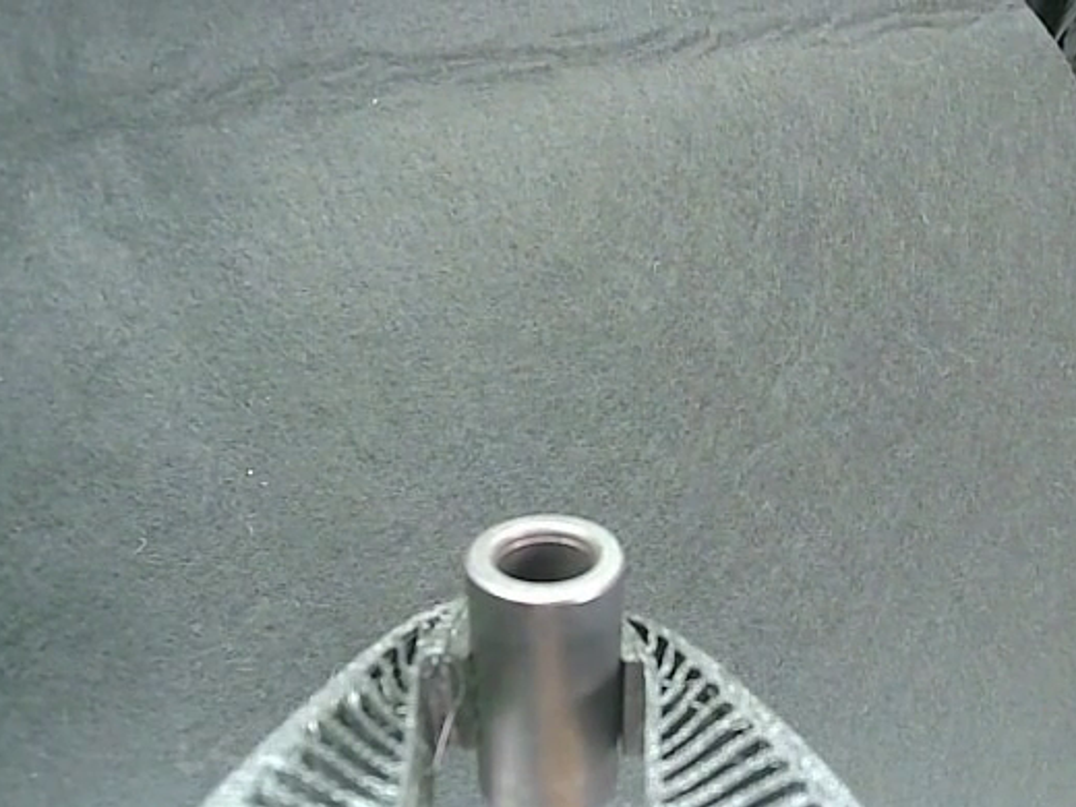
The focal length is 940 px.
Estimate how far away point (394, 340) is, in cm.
25.4
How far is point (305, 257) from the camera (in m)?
0.25
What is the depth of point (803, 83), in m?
0.34
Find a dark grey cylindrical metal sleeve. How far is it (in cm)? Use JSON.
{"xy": [563, 683], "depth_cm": 11.5}
